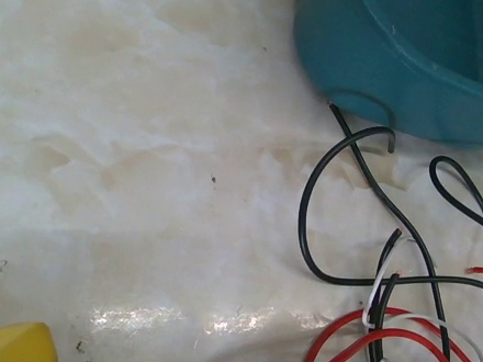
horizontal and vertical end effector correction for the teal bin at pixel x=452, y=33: 116 mm to the right and 42 mm up
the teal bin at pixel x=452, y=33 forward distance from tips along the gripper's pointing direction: 221 mm
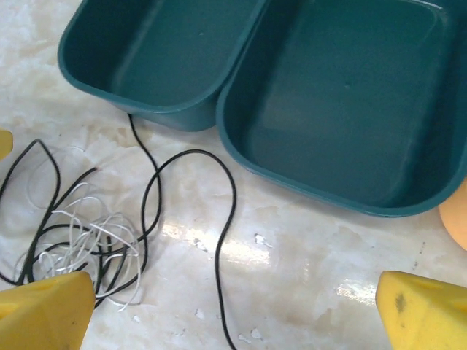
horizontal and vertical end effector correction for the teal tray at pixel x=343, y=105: 98 mm to the right and 20 mm up
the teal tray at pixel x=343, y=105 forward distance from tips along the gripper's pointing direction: 190 mm
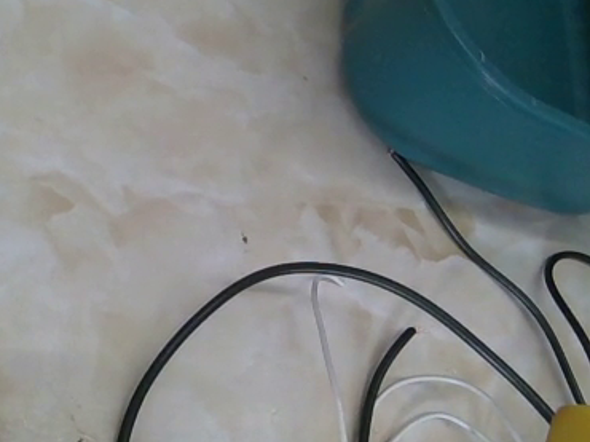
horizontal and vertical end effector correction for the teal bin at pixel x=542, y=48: 153 mm to the right and 6 mm up
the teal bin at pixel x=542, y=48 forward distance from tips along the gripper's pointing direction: 243 mm
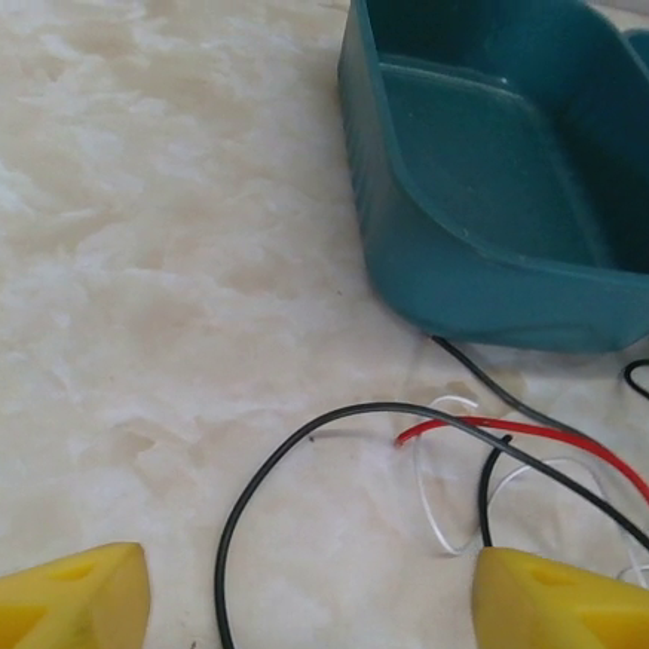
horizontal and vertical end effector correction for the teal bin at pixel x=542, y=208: 129 mm to the right and 6 mm up
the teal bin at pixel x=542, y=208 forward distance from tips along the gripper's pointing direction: 261 mm
